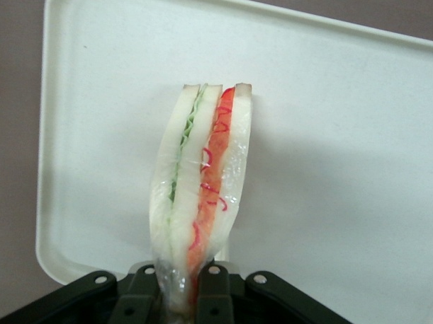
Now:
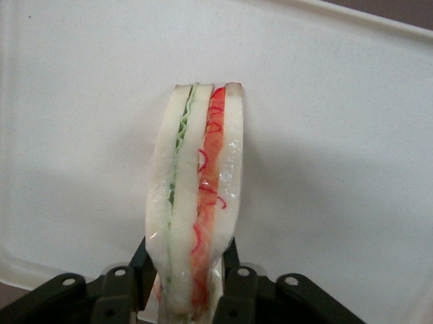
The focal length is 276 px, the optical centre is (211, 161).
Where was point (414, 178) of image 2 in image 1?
out of view
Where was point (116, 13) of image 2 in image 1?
[163, 40]
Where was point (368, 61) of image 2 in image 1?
[394, 74]
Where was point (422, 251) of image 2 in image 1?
out of view
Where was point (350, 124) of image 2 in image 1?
[378, 131]
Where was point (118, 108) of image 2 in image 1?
[165, 124]
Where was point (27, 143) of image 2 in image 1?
[82, 159]
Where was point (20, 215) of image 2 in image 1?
[75, 223]
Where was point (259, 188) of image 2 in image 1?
[295, 192]
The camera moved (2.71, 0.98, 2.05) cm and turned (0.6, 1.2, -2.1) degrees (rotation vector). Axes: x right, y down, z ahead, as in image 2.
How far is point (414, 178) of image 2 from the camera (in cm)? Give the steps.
Match in image 1: out of view, so can't triangulate
Depth: about 19.8 cm
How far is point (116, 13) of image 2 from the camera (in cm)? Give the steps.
Match in image 1: (163, 40)
Lens distortion: small
Without the rotation = (163, 40) rotated by (-0.6, -1.2, 2.1) degrees = (162, 41)
Shift in x = 162 - 116 = 46 px
Pixels from centre = 162 - 211 = -49 px
Depth = (focal length * move right - pixels from centre * move ahead) / shift = (276 * 2.71 - (-49) * 2.05) / 46 = (747.96 - (-100.45)) / 46 = 848.41 / 46 = 18.4 cm
